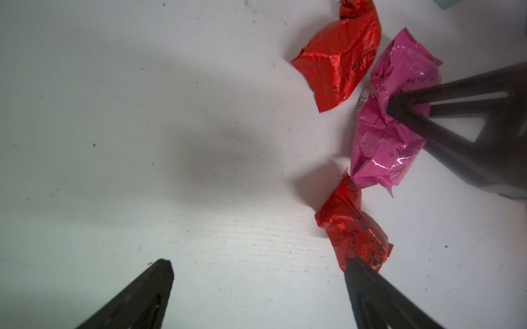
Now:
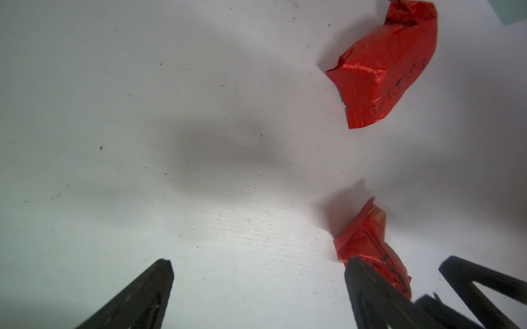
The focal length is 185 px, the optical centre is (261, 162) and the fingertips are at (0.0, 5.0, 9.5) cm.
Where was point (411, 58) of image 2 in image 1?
[360, 43]
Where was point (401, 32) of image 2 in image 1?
[348, 24]
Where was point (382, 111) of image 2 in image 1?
[344, 92]
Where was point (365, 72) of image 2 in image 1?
[322, 58]
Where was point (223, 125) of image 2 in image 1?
[201, 116]
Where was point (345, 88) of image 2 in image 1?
[309, 74]
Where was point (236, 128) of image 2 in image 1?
[213, 118]
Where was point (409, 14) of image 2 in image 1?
[355, 10]
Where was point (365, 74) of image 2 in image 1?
[322, 59]
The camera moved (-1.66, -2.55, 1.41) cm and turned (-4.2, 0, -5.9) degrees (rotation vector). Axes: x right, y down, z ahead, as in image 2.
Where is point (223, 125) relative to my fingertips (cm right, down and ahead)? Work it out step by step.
Match in image 1: (201, 116)
Lens distortion: small
Corrected for the turn = (201, 116) rotated by (4.2, 0, 5.9) degrees = (206, 95)
Disparity in y = 95 − 125 = -30 px
Pixels from centre = 95 − 162 = -67 px
Depth = (focal length × move down − pixels from centre × move ahead) / disparity = (185 × (-2.55) − (-67) × 1.41) / (-30) = (-471.75 − (-94.47)) / (-30) = -377.28 / (-30) = 12.6 cm
Right of the camera = (x − centre x) × depth / focal length = (223 − 261) × 12.6 / 185 = -2.6 cm
Down from the camera = (y − centre y) × depth / focal length = (125 − 162) × 12.6 / 185 = -2.5 cm
Offset = (right, down, depth) − fingertips = (-2.6, -2.5, 12.6) − (0.0, 5.0, 9.5) = (-2.6, -7.5, 3.1) cm
Between the fingers? no
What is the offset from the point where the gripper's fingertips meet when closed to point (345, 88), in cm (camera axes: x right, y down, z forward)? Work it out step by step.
Match in image 1: (309, 74)
Lens distortion: small
Corrected for the turn = (309, 74) rotated by (4.2, 0, 5.9) degrees = (321, 62)
Disparity in y = 62 − 88 = -26 px
Pixels from centre = 62 − 162 = -100 px
Depth = (focal length × move down − pixels from centre × move ahead) / disparity = (185 × (-2.55) − (-100) × 1.41) / (-26) = (-471.75 − (-141)) / (-26) = -330.75 / (-26) = 12.7 cm
Right of the camera ≈ 5.8 cm
Down from the camera ≈ -4.8 cm
Offset = (right, down, depth) − fingertips = (5.8, -4.8, 12.7) − (0.0, 5.0, 9.5) = (5.8, -9.8, 3.2) cm
Between the fingers? no
